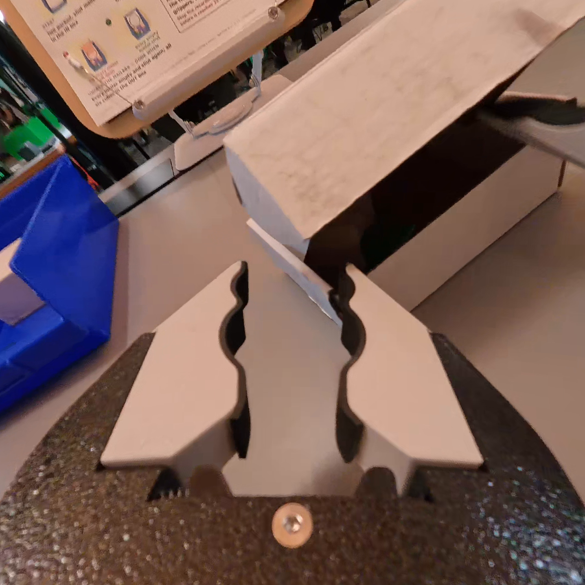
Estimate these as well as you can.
Compute the depth of the spot at pixel column 561, row 93 in camera coordinates. [centimetres] A rough figure will do.
25 centimetres
How far away does the spot at pixel column 535, row 311 sit from the point where this was shot? [centimetres] A rough figure will do.
16 centimetres
What is the true 3D distance from the spot at pixel column 18, row 272 to the spot at pixel column 561, row 93? [centimetres] A rough figure will do.
43 centimetres
Is it the case that the spot at pixel column 18, row 272 lies farther from the camera than the spot at pixel column 511, row 28?
yes
Distance of the spot at pixel column 415, row 300 from the lens? [centimetres] A rough figure will do.
18 centimetres
Give me the range from the camera to the spot at pixel column 177, row 198. [centimetres] A rough figure will do.
46 centimetres
Need depth of the spot at pixel column 161, row 288 from the camera. [centimetres] A rough figure will do.
33 centimetres
